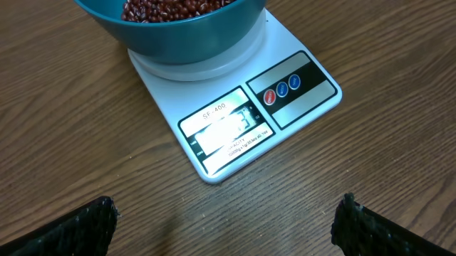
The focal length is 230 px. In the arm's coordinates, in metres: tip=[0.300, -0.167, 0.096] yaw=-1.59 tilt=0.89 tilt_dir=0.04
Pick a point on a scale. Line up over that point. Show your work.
Scale: at (239, 99)
Spot straight below the gripper: (236, 223)
Gap right in the image ≈ 0.005 m
Gap up in the image ≈ 0.103 m
Image right, in the arm's axes = (cos(yaw), sin(yaw)) = (cos(-1.59), sin(-1.59)) = (-0.019, -1.000)
Image up, in the arm's axes = (-sin(yaw), cos(yaw)) = (1.000, -0.019)
Move = gap right × image right + gap up × image up = 0.005 × (-0.019, -1.000) + 0.103 × (1.000, -0.019) = (0.103, -0.007) m
Target = tip + move = (0.300, -0.167) + (0.103, -0.007) = (0.403, -0.174) m
Length of the move = √(0.103² + (-0.007)²) = 0.103 m
Lined up to begin with (within 0.02 m)? 0.103 ≥ 0.02, so no
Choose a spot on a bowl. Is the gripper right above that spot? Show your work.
Bowl: at (186, 41)
Spot straight below the gripper: (236, 223)
Gap right in the image ≈ -0.030 m
Gap up in the image ≈ 0.111 m
Image right, in the arm's axes = (cos(yaw), sin(yaw)) = (cos(-1.59), sin(-1.59)) = (-0.019, -1.000)
Image up, in the arm's axes = (-sin(yaw), cos(yaw)) = (1.000, -0.019)
Move = gap right × image right + gap up × image up = -0.030 × (-0.019, -1.000) + 0.111 × (1.000, -0.019) = (0.112, 0.028) m
Target = tip + move = (0.300, -0.167) + (0.112, 0.028) = (0.412, -0.139) m
Length of the move = √(0.112² + 0.028²) = 0.115 m
Lined up (within 0.02 m)? 0.115 ≥ 0.02, so no
